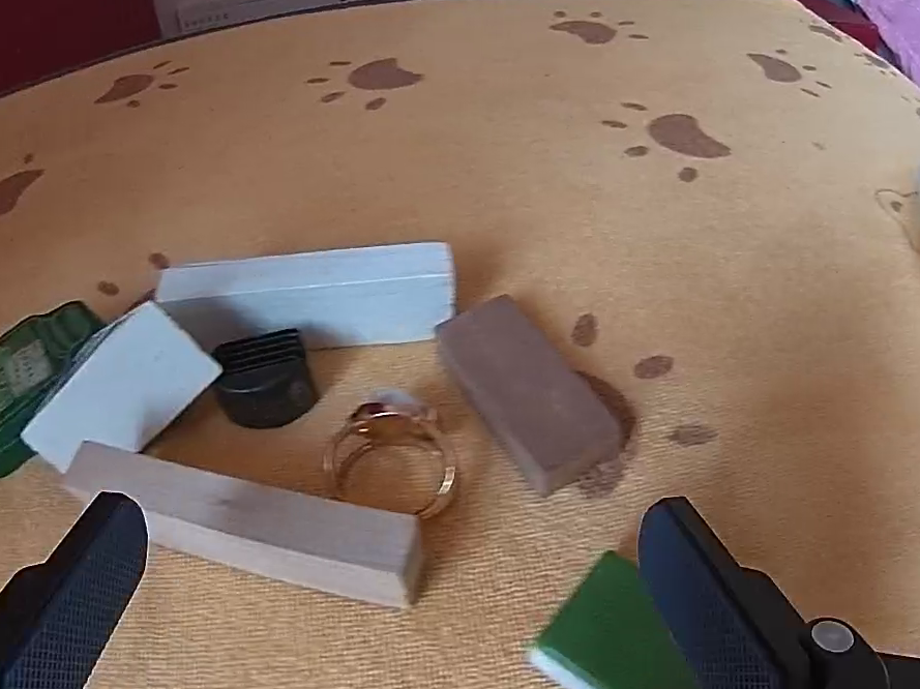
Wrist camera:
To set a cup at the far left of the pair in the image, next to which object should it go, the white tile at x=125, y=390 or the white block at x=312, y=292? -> the white tile
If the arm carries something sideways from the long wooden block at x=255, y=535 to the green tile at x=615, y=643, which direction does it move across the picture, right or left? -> right
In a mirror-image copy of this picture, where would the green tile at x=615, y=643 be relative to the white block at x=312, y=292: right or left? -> left
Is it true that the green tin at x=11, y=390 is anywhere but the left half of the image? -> no
